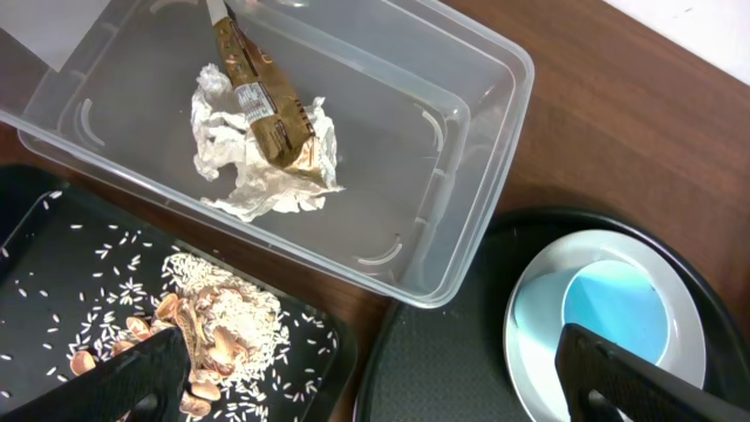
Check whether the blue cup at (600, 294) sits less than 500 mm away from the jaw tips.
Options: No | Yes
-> Yes
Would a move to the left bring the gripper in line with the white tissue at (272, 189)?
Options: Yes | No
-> Yes
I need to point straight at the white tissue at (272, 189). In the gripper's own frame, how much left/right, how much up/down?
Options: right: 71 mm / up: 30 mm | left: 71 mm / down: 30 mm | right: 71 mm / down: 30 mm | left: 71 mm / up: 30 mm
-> left: 71 mm / down: 30 mm
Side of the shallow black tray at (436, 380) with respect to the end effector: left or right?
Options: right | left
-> right
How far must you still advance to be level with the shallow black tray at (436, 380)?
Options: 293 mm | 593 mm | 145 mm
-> 145 mm
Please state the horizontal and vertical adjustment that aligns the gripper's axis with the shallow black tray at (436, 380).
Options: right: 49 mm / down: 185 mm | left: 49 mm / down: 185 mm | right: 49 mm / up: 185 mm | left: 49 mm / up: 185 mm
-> right: 49 mm / down: 185 mm
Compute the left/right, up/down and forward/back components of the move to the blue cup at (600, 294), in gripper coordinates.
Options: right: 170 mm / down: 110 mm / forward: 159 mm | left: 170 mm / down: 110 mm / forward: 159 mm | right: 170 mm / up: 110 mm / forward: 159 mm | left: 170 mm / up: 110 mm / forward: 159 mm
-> right: 170 mm / down: 110 mm / forward: 159 mm
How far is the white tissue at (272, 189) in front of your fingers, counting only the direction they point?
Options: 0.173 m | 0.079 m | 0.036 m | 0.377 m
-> 0.173 m
